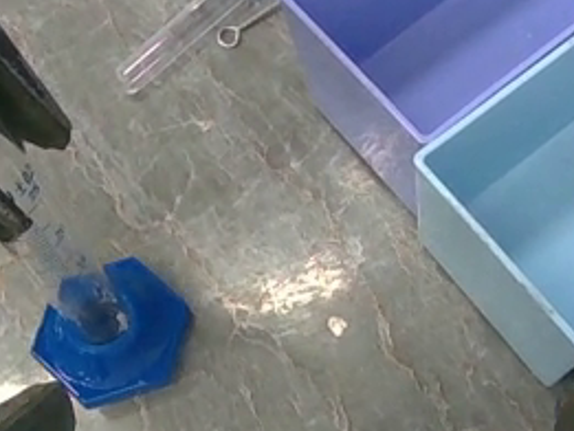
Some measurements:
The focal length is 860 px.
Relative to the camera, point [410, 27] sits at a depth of 34.3 cm.
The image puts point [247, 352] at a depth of 31.0 cm.
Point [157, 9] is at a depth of 37.1 cm.
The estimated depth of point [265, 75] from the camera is 35.1 cm.
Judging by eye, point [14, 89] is 19.8 cm from the camera.
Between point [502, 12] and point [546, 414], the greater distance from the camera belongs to point [502, 12].
